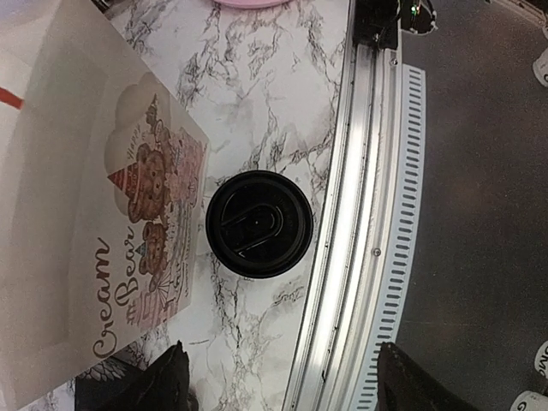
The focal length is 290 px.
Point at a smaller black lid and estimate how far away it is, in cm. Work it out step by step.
Pixel: (259, 213)
Endpoints: (206, 224), (312, 224)
Size in the image = 312 − 206 = 106 px
Physical size ≈ 8.6 cm
Depth = focal length × physical size ÷ size in the image = 290 × 8.6 ÷ 106 = 23.5 cm
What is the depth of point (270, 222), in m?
0.224
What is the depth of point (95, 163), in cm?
13.8
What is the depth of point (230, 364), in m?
0.331
